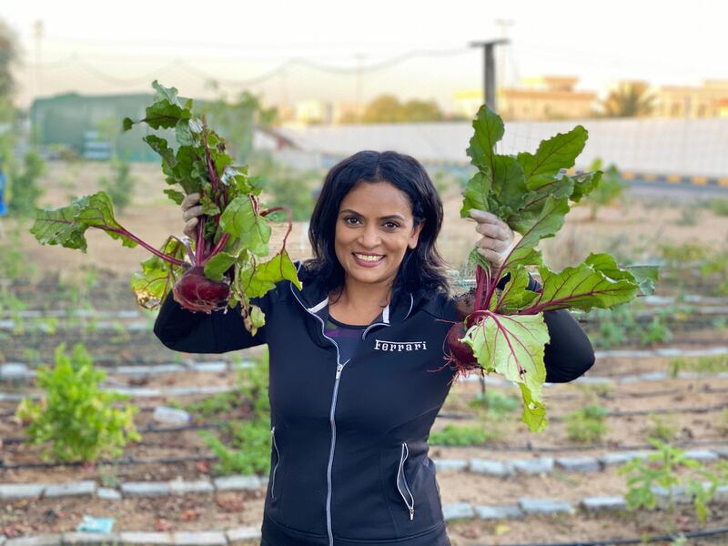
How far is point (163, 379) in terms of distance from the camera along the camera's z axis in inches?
255

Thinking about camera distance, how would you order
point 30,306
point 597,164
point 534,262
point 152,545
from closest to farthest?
1. point 534,262
2. point 152,545
3. point 30,306
4. point 597,164

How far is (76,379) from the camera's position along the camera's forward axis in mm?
4684

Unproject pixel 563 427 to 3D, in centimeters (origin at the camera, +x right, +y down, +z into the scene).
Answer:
(138, 106, 588)

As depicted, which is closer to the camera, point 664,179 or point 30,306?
point 30,306

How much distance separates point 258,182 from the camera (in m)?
2.18

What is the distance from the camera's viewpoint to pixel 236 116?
18.2m

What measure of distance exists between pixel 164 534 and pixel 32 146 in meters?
22.1

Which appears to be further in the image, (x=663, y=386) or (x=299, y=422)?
(x=663, y=386)

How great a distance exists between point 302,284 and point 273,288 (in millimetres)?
217

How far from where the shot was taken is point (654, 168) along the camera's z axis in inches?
958

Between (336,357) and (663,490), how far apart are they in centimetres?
324

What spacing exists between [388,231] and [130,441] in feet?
11.8

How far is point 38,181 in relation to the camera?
74.2 feet

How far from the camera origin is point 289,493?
213 cm

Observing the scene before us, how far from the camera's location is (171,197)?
7.34ft

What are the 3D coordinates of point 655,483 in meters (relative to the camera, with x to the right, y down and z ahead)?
(1.65, 1.19, 4.81)

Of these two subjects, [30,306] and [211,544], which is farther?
[30,306]

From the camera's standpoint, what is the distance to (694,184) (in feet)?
77.9

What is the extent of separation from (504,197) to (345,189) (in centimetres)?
43

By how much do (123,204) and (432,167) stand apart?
11086mm

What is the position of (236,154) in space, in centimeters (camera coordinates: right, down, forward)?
(-278, -258, 1852)

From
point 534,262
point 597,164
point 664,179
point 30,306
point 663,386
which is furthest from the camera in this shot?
point 664,179
